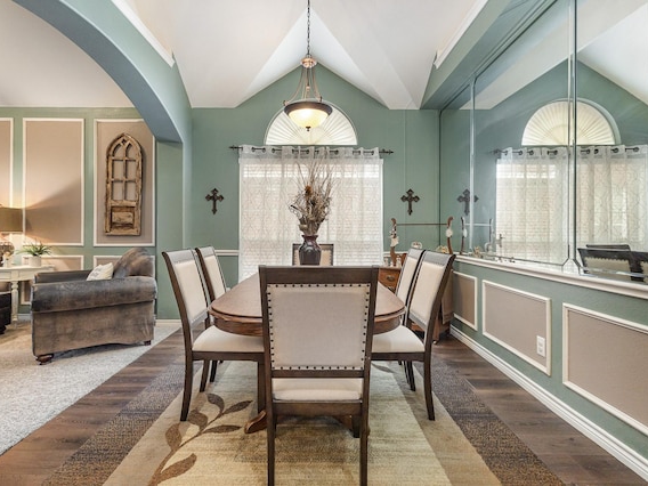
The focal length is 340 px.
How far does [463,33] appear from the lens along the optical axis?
10.1 feet

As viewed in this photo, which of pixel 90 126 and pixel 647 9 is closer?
pixel 647 9

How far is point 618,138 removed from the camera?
177 cm

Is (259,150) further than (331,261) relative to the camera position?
Yes

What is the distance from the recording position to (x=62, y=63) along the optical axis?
3.80 meters

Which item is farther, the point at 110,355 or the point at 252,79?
the point at 252,79

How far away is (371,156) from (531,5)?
2.17m

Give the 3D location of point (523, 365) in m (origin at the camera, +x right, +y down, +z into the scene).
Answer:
(1.45, 0.89, 2.50)

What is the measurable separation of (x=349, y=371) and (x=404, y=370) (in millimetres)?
1536

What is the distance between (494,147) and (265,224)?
8.67 ft

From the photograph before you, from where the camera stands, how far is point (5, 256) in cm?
387

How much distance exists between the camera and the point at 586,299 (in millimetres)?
1938

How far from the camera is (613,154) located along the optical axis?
1829 mm

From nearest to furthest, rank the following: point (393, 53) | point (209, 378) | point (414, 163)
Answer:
1. point (209, 378)
2. point (393, 53)
3. point (414, 163)

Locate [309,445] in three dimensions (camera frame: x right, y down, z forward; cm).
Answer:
(-8, 104, 173)

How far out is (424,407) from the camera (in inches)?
84.1

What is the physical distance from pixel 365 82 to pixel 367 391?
383cm

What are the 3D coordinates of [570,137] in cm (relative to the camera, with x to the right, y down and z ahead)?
(154, -66, 215)

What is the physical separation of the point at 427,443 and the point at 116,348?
287 centimetres

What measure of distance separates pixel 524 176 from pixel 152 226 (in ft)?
13.4

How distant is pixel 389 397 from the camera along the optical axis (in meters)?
2.27

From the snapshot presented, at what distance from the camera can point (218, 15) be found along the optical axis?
3.35 meters

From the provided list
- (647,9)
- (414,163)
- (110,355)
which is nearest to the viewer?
(647,9)
